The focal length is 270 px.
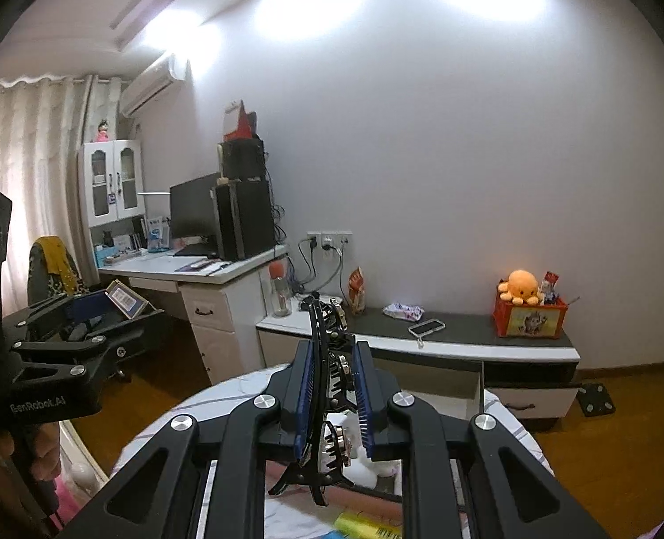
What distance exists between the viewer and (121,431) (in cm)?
96.7

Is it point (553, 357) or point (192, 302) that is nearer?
point (553, 357)

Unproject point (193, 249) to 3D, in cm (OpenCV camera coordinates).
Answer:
(-85.3, -12.8, 153.5)

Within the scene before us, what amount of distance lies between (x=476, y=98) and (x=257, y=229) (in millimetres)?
1223

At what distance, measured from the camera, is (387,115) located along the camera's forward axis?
111.1cm

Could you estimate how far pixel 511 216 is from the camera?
1032 mm

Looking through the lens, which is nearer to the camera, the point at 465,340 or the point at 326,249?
the point at 465,340

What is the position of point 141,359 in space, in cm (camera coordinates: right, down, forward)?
(-149.4, 69.0, 167.0)

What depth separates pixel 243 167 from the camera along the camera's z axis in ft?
3.837

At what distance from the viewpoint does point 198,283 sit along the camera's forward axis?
1077mm

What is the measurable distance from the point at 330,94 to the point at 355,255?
841 mm

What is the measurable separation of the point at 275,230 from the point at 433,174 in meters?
0.872

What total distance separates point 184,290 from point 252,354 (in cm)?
43.8

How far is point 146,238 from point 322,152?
1.727 m

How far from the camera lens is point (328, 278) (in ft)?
4.755

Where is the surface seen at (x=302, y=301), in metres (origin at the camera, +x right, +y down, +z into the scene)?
(-0.149, 0.160, 1.355)

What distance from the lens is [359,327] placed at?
1208 millimetres

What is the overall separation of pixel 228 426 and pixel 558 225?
142.7 cm

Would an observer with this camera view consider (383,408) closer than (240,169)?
Yes

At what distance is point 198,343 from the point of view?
1.208 meters

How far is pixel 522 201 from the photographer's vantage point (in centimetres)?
99.3

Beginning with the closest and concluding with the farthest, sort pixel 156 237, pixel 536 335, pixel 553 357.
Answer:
1. pixel 553 357
2. pixel 536 335
3. pixel 156 237

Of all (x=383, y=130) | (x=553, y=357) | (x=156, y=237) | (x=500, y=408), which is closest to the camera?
(x=500, y=408)
